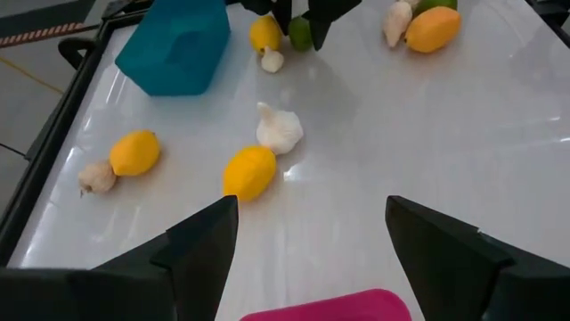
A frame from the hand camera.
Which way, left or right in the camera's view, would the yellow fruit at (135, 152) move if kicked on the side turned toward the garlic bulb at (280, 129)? left
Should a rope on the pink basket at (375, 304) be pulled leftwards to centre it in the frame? yes
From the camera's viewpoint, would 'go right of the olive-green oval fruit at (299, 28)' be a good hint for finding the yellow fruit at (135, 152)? no
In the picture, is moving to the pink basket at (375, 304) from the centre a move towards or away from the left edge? away from
